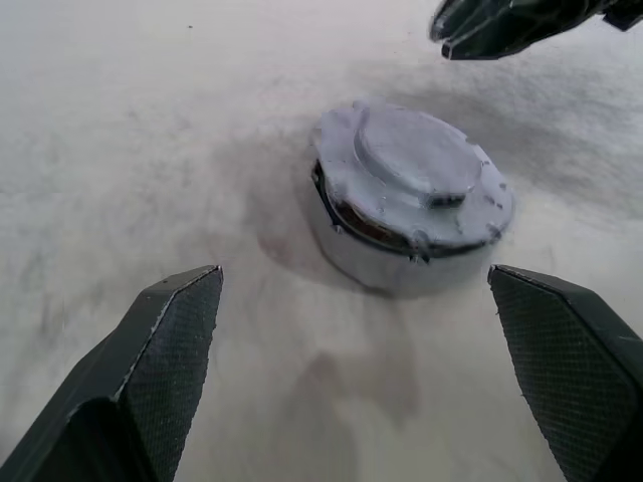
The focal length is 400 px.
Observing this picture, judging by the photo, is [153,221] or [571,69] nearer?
[153,221]

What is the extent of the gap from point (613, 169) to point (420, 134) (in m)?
0.151

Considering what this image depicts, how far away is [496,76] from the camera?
0.297 m

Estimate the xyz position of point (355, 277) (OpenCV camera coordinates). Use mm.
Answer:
(14, 14, 172)

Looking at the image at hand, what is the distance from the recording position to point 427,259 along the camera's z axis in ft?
0.472

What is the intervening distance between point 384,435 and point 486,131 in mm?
199

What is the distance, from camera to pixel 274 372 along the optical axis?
0.144 m

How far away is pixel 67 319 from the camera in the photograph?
0.154 meters

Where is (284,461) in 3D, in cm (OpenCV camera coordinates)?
(-1.2, 6.9, 12.5)

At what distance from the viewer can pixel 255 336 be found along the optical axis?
0.153 meters

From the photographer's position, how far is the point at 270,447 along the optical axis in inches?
5.02

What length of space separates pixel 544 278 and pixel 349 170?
8.4cm

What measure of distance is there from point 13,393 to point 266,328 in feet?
0.294

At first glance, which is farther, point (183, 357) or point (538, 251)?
point (538, 251)

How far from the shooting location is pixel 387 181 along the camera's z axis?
0.484 ft

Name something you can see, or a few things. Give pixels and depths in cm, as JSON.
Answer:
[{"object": "plain grey lid", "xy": [411, 167], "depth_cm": 14.7}]

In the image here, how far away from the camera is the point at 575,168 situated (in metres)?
0.232

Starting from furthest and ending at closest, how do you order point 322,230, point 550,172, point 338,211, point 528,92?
point 528,92 → point 550,172 → point 322,230 → point 338,211
